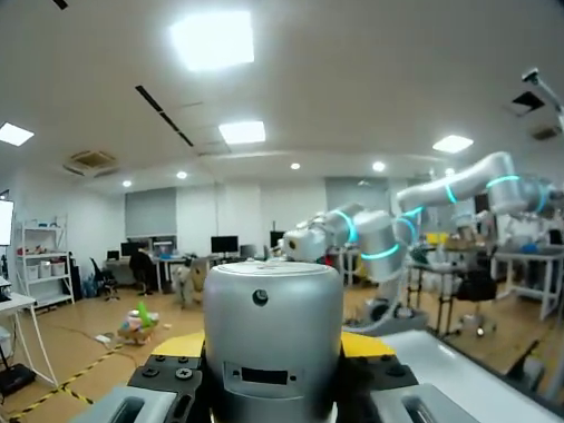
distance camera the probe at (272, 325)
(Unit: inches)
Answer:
That's 2.6 inches.
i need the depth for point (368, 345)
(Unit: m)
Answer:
It's roughly 0.079 metres from the lens.
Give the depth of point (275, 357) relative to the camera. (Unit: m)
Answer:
Around 0.063 metres.
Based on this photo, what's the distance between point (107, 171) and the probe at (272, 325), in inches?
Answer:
200.0 inches
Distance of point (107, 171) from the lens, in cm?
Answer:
About 370.7 centimetres.
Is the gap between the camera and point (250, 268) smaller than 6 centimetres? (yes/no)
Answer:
No.
